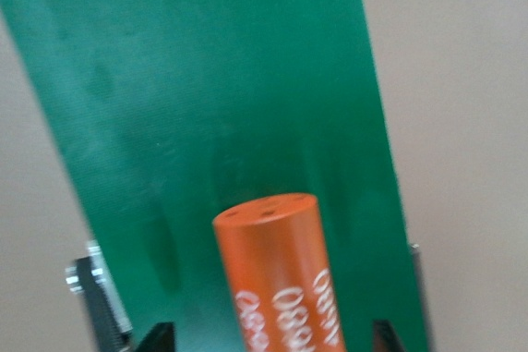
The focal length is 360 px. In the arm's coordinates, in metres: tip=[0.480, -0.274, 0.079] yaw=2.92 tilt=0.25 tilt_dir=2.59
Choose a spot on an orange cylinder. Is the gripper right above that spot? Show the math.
Orange cylinder: pixel (282, 294)
Where the gripper would land: (275, 331)
Error right in the image ≈ -0.001 m
Error up in the image ≈ 0.026 m
Image right, in the arm's axes = (cos(yaw), sin(yaw)) = (cos(2.92), sin(2.92)) = (-0.976, 0.220)
Image up, in the arm's axes = (-sin(yaw), cos(yaw)) = (-0.220, -0.976)
Move = error right · image right + error up · image up = -0.001 · (-0.976, 0.220) + 0.026 · (-0.220, -0.976) = (-0.005, -0.026) m
Target = tip + move = (0.480, -0.274) + (-0.005, -0.026) = (0.475, -0.300) m
Distance to move = √((-0.005)² + (-0.026)²) = 0.026 m
Lined up (within 0.02 m)? 0.026 ≥ 0.02, so no
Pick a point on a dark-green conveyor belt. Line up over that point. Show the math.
Dark-green conveyor belt: pixel (232, 109)
Where the gripper would land: (275, 331)
Error right in the image ≈ -0.014 m
Error up in the image ≈ 0.100 m
Image right, in the arm's axes = (cos(yaw), sin(yaw)) = (cos(2.92), sin(2.92)) = (-0.976, 0.220)
Image up, in the arm's axes = (-sin(yaw), cos(yaw)) = (-0.220, -0.976)
Move = error right · image right + error up · image up = -0.014 · (-0.976, 0.220) + 0.100 · (-0.220, -0.976) = (-0.008, -0.101) m
Target = tip + move = (0.480, -0.274) + (-0.008, -0.101) = (0.472, -0.375) m
Distance to move = √((-0.008)² + (-0.101)²) = 0.101 m
Lined up before the move (within 0.02 m)? 0.101 ≥ 0.02, so no
